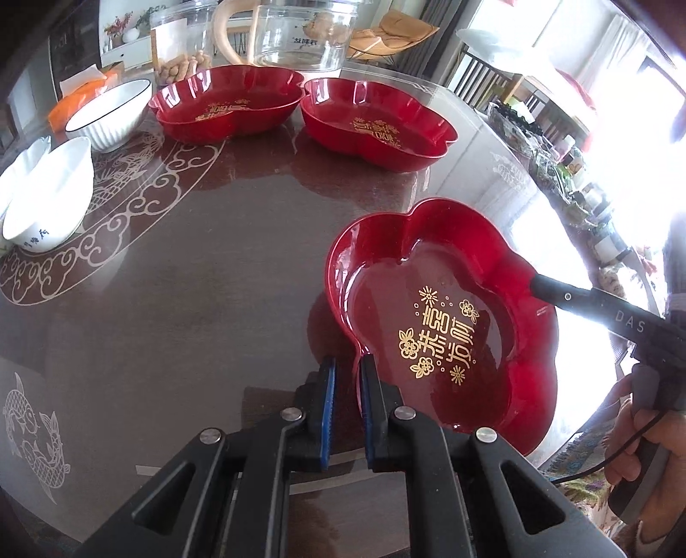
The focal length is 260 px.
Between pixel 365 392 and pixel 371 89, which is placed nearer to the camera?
pixel 365 392

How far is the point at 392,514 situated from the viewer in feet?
0.376

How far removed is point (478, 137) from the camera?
1.176 feet

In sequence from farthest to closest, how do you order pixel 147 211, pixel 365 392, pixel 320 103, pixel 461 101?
pixel 461 101 > pixel 320 103 > pixel 147 211 > pixel 365 392

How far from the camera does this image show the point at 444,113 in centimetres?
36.7

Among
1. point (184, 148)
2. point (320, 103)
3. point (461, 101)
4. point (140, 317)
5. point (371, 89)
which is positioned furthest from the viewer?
point (461, 101)

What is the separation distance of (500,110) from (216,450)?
906 mm

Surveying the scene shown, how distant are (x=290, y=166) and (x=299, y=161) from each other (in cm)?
1.3

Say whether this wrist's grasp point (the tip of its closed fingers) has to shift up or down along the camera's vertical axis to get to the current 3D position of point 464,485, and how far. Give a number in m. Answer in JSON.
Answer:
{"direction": "down", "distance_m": 0.024}

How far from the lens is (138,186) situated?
0.163 meters

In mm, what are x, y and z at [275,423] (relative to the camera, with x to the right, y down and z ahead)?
(-22, 39, 72)

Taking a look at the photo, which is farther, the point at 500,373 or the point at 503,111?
the point at 503,111

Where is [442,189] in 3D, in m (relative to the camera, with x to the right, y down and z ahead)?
(0.099, -0.109, 0.246)

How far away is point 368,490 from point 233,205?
210 millimetres

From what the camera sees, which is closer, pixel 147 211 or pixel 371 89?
pixel 147 211

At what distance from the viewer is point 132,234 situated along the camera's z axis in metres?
0.146

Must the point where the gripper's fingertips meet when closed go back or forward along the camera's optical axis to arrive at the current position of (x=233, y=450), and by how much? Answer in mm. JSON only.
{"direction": "back", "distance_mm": 66}

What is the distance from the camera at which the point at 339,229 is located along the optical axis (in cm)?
18.9

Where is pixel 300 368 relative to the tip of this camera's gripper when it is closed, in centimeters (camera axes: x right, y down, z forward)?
(-2.6, 0.6, 1.1)

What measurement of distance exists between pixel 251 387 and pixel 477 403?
0.143 meters

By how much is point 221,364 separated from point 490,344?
18.0 cm

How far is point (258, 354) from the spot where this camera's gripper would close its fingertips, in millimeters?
50

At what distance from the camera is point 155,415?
10.8 cm

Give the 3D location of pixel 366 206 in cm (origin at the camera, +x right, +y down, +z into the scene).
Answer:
(1.6, -7.2, 20.6)

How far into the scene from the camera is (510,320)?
18.2cm

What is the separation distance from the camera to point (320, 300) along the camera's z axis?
162 mm

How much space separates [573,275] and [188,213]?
442mm
